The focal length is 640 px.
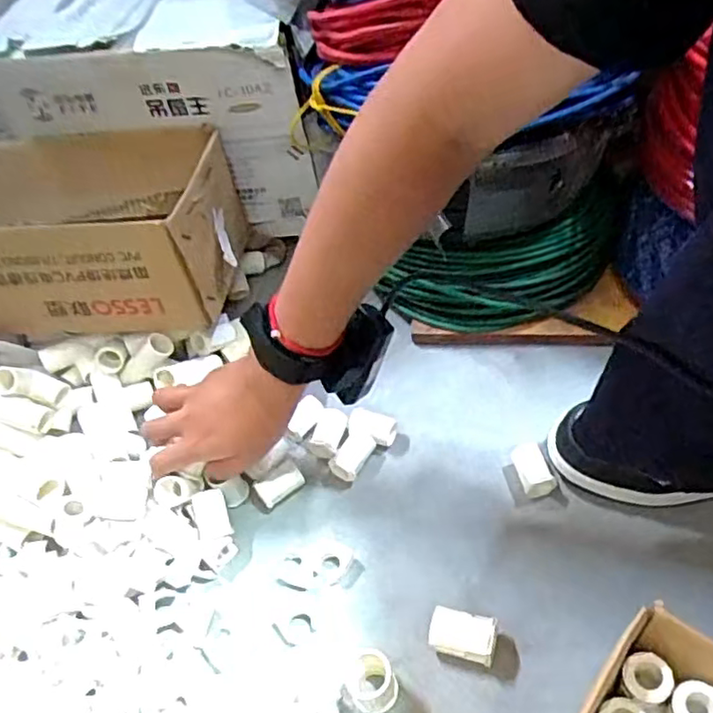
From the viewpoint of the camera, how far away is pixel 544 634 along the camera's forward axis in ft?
1.435

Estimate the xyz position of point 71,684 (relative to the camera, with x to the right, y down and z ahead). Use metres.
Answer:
(-0.198, 0.229, 0.448)

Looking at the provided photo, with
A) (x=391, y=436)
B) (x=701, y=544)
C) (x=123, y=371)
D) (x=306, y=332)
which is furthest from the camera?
(x=123, y=371)

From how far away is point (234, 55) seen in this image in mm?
565

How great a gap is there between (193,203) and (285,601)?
32.8 centimetres

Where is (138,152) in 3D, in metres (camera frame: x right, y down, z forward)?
(-0.208, -0.195, 0.638)

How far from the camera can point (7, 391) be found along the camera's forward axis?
0.574 meters

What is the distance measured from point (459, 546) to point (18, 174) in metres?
0.570

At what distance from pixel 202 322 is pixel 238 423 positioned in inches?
5.56

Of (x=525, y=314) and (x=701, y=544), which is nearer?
(x=701, y=544)

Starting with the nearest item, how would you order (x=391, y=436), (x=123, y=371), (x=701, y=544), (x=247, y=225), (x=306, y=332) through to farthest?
1. (x=306, y=332)
2. (x=701, y=544)
3. (x=391, y=436)
4. (x=123, y=371)
5. (x=247, y=225)

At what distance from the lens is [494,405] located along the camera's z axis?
56.6cm

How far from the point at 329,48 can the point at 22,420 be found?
1.345 feet

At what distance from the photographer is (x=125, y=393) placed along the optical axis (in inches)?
23.97

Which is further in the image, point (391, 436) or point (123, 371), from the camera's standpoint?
point (123, 371)

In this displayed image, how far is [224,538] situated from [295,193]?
1.179ft

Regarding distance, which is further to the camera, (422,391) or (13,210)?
(13,210)

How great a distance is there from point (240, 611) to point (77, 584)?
0.125 metres

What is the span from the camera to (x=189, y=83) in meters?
0.591

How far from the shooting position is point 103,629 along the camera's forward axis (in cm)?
46.9

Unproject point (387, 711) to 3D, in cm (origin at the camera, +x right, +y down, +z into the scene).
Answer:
(2.1, 23.9, 41.9)

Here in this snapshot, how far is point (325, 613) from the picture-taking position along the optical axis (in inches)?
18.37

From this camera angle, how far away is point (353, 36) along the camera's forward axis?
0.504m
